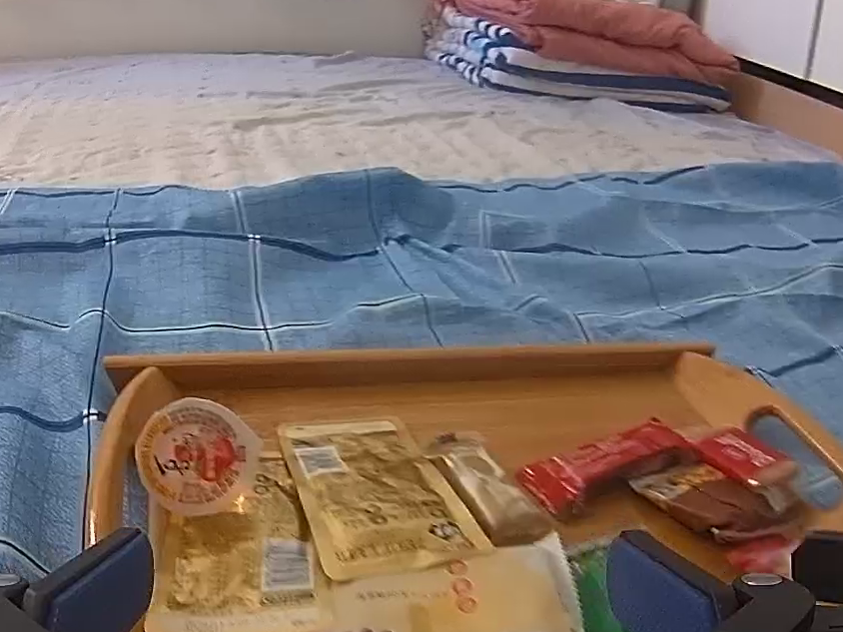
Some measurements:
Which half, top or bottom, does the jelly cup occupy after the frame is given a three-quarter turn anticlockwise?

top

Which way, left or right, is the wrong direction to pan the camera to centre the jelly cup?

right

